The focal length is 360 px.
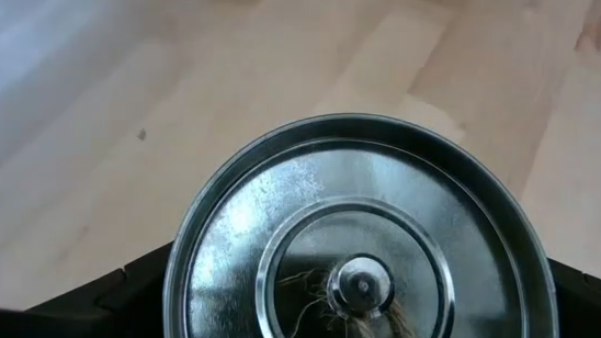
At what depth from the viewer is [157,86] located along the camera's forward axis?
0.252m

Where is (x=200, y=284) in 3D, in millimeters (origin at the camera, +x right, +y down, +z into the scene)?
(-22, 25, 76)

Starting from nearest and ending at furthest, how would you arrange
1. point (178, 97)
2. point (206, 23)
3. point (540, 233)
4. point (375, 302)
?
1. point (375, 302)
2. point (540, 233)
3. point (178, 97)
4. point (206, 23)

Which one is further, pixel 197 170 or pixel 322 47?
pixel 322 47

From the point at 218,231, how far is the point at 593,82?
315mm

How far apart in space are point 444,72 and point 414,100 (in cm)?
3.8

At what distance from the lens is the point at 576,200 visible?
219 millimetres

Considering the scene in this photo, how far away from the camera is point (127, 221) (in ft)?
0.670

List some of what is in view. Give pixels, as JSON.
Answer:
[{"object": "rope knob", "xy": [359, 289]}]

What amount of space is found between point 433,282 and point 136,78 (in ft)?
0.807

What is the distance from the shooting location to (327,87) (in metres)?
0.256

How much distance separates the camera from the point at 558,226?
0.689 feet

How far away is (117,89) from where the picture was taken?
0.249 m

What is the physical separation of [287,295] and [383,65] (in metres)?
0.228

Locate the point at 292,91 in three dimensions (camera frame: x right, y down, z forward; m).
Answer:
(-0.006, -0.054, 0.253)

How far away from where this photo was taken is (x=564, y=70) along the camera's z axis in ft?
0.889

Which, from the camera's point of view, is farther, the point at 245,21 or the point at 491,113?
the point at 245,21

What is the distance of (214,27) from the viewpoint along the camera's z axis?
0.281 meters
